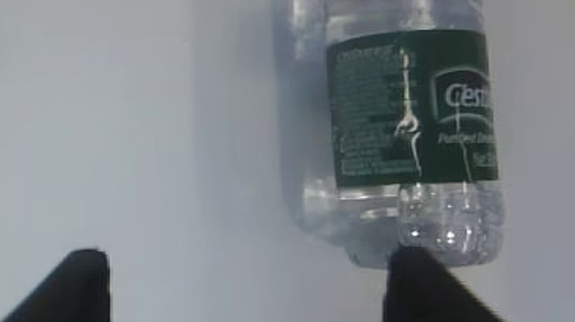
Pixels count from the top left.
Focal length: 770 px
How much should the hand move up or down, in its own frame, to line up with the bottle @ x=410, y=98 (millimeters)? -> Down 22 millimeters.
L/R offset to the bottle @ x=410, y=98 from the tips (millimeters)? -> Right 58 millimeters.
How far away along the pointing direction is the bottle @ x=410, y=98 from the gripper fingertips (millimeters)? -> 148 millimeters.
